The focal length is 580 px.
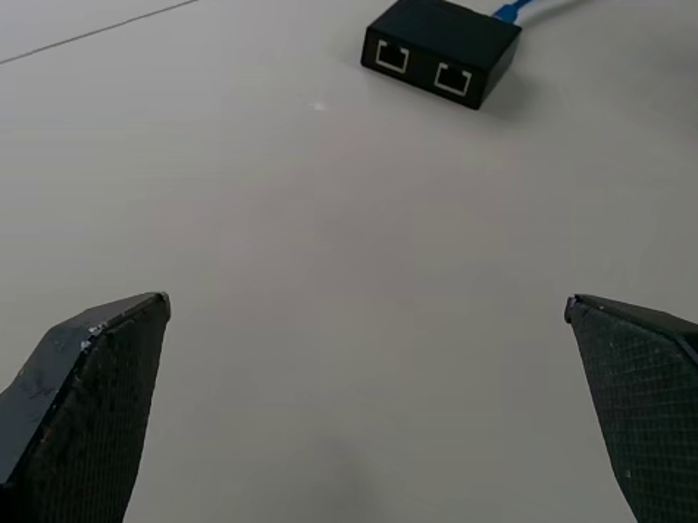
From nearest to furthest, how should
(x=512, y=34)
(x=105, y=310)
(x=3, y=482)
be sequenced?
(x=3, y=482), (x=105, y=310), (x=512, y=34)

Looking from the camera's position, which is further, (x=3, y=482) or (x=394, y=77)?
(x=394, y=77)

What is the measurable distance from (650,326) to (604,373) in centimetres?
1.4

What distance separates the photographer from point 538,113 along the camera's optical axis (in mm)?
261

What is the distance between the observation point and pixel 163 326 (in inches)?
3.98

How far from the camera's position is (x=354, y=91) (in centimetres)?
26.0

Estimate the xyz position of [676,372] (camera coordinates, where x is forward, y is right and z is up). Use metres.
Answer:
(0.074, 0.041, -0.014)

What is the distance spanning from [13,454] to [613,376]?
8.1 centimetres

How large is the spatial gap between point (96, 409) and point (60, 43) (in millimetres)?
249

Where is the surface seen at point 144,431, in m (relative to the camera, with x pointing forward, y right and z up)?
(0.086, -0.031, -0.026)

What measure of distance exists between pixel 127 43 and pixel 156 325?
0.215 m

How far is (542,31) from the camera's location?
11.84 inches

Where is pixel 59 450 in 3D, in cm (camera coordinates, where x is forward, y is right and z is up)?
(6.0, -3.1, -2.0)

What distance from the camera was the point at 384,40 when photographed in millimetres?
255

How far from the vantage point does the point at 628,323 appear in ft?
0.281

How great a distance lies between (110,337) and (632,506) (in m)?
0.076

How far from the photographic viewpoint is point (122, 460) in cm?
7.5

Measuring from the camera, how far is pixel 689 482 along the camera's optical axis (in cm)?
7.0

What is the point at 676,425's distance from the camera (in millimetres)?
73

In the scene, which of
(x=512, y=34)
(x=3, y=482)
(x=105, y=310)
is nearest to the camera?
(x=3, y=482)

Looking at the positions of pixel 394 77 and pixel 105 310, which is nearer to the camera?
pixel 105 310

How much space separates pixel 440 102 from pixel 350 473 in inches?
7.14

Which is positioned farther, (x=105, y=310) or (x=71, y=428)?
(x=105, y=310)
